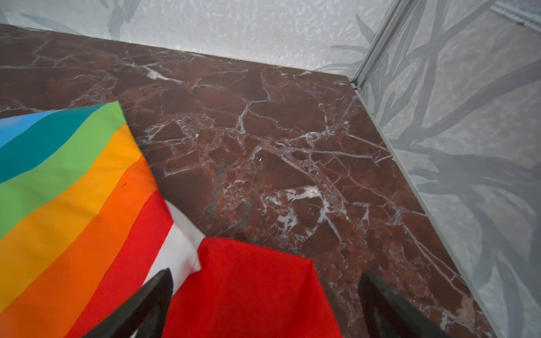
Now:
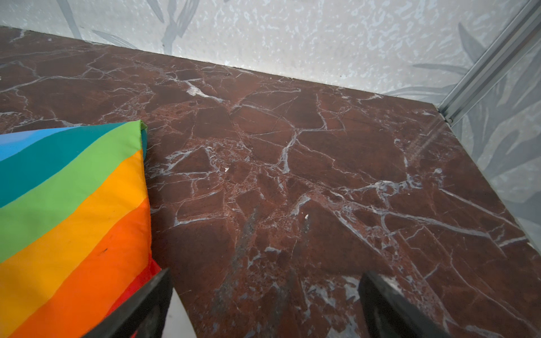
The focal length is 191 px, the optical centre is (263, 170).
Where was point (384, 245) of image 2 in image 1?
[310, 170]
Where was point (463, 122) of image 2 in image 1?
[368, 89]
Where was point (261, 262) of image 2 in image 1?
[232, 189]
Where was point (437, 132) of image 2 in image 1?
[348, 96]
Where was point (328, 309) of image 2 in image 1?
[277, 207]
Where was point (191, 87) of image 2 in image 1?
[150, 71]
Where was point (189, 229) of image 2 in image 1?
[177, 177]
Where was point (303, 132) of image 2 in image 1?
[252, 103]
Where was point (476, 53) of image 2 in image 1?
[370, 36]
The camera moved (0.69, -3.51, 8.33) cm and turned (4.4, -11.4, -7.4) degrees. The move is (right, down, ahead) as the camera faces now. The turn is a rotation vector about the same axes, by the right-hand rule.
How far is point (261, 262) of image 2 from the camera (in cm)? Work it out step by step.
Same point in image 1: (232, 189)
Lens distortion: small, but non-square pixels can throw off triangulation
Depth by eye ≈ 16.6 cm
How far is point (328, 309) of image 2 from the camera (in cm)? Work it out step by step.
Same point in image 1: (277, 207)
Lens distortion: small, but non-square pixels can throw off triangulation
Depth by eye ≈ 15.0 cm
